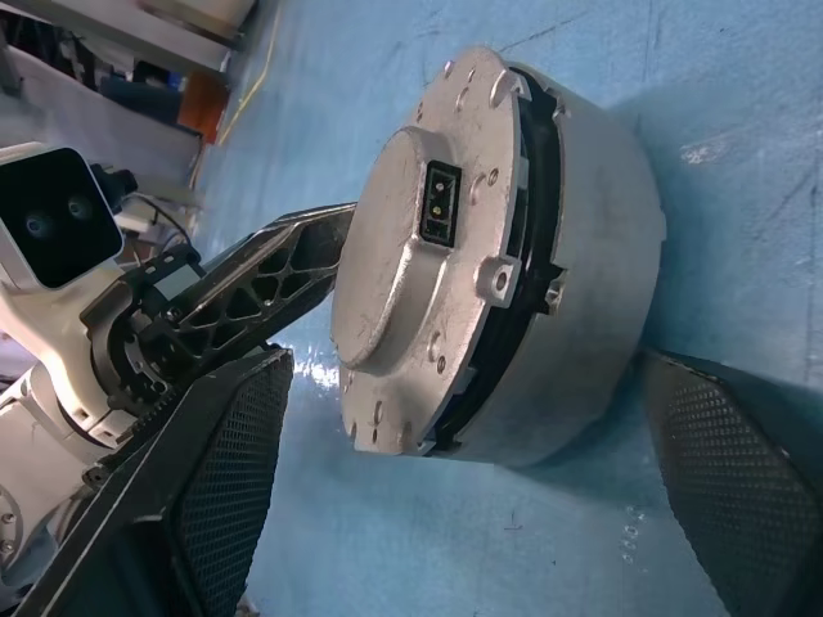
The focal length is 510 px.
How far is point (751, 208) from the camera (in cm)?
9.5
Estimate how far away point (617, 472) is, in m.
0.106
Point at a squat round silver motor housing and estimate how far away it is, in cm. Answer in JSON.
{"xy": [502, 257], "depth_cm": 8.1}
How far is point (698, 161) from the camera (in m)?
0.107
